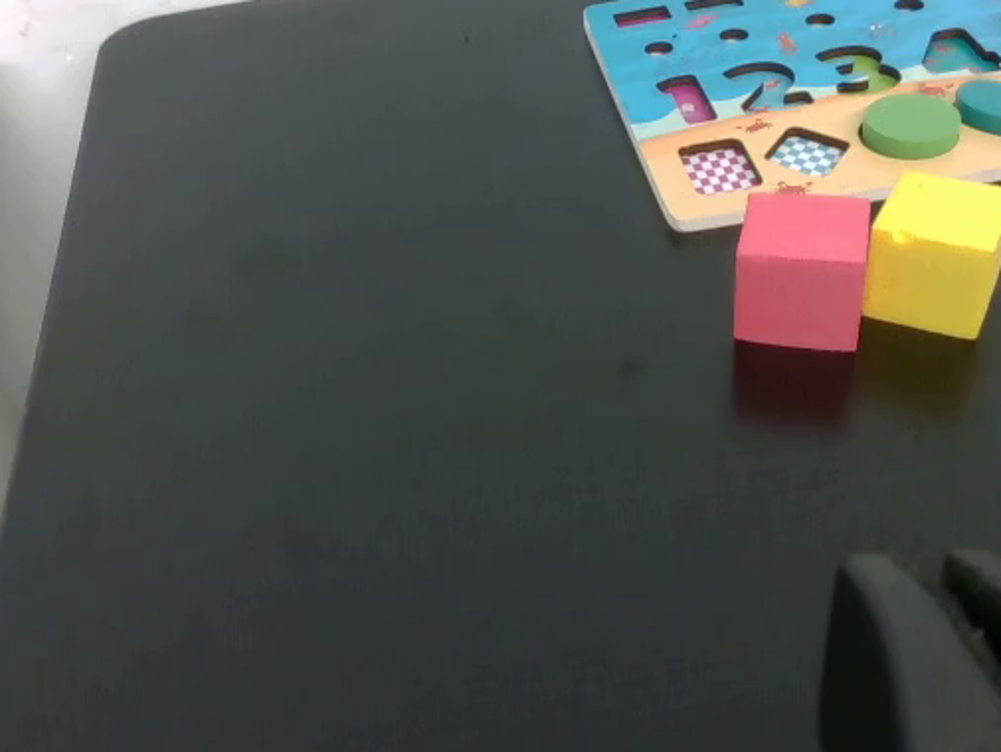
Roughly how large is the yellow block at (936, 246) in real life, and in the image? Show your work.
Physical size ≈ 5.1 cm
Opposite edges: (919, 326), (952, 178)
Size in pixels = √((952 - 919)² + (326 - 178)²) = 152 px
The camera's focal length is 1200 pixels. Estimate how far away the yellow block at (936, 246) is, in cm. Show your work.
Depth = focal length · physical size / size in pixels = 1200 · 5.1 / 152 = 40.3 cm
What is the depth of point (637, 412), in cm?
38.8
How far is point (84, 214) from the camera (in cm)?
51.0
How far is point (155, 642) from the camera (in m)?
0.34
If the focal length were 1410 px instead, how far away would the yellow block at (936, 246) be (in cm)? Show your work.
Depth = focal length · physical size / size in pixels = 1410 · 5.1 / 152 = 47.3 cm
